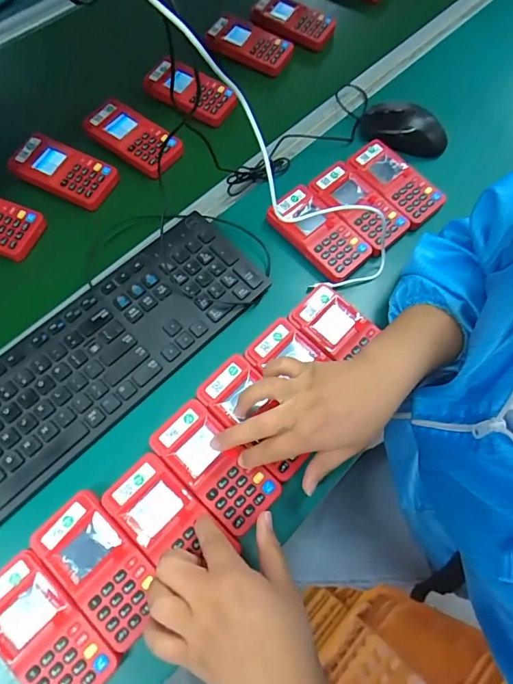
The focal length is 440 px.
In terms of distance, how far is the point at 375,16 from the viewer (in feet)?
2.10

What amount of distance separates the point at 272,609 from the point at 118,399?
0.23 meters

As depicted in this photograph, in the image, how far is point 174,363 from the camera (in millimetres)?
436

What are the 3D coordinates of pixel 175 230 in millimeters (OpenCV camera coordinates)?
(-89, -123, 480)

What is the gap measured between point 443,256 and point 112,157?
416mm

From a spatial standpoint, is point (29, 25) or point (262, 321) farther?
point (29, 25)

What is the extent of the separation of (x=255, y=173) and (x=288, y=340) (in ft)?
0.70

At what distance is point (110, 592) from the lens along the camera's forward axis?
0.36 meters

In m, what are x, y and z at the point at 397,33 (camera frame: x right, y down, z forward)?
(0.194, -0.425, 0.601)

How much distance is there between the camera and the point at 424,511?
500 millimetres

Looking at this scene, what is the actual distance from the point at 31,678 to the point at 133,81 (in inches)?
27.37

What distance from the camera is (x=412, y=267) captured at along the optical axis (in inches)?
16.66

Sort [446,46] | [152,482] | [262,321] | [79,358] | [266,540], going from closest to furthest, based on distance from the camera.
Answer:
[266,540], [152,482], [79,358], [262,321], [446,46]

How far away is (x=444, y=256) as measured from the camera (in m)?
0.41

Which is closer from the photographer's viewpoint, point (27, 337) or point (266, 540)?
point (266, 540)

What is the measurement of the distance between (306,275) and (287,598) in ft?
1.03

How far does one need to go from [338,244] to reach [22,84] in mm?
578

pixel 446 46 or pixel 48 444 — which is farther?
pixel 446 46

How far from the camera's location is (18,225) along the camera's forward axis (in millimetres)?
496

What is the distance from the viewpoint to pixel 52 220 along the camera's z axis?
0.60 metres

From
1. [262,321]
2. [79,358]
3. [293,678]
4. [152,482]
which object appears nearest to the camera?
[293,678]

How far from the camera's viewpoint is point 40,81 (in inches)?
26.64

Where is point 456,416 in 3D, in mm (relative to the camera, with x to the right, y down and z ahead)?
(173, 64, 378)
